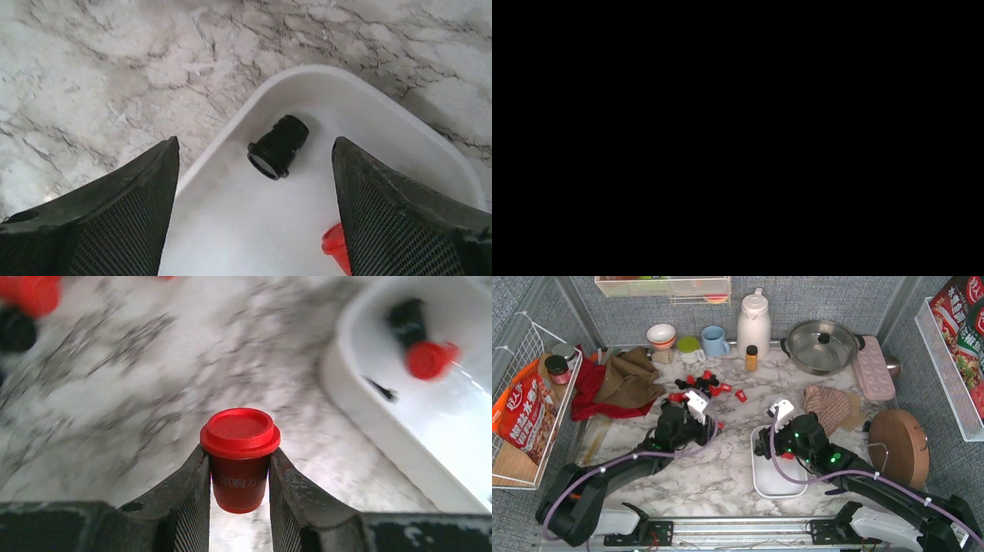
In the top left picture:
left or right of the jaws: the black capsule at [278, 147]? right
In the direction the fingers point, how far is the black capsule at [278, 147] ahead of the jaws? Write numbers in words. sixty-five millimetres
